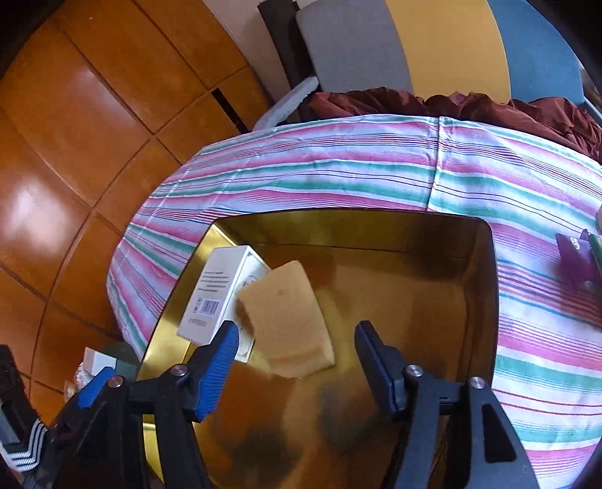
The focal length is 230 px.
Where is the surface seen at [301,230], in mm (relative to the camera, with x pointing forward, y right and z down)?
(219, 5, -31)

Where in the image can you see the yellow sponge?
(290, 312)

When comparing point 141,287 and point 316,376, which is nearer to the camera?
point 316,376

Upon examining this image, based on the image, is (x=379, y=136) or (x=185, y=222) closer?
(x=379, y=136)

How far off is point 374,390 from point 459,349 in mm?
97

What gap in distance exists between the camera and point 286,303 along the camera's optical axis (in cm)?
15.6

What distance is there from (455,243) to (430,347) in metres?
0.08

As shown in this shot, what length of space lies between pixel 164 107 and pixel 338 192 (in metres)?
0.96

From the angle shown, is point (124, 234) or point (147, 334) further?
point (124, 234)

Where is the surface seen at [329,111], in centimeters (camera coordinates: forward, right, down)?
(41.0, 7.0, -32.1)

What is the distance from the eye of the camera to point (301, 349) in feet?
0.44

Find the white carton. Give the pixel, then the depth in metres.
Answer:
(222, 290), 0.185 metres

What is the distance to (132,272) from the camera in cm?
45.0

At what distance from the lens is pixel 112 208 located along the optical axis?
64.9 centimetres

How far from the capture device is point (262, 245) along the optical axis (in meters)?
0.27

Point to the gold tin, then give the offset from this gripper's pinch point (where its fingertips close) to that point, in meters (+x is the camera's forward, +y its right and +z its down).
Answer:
[485,286], offset (-0.023, 0.117, -0.022)

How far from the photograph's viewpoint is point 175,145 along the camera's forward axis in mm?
806

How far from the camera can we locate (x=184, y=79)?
724 millimetres

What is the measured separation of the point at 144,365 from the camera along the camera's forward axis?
19.3 centimetres
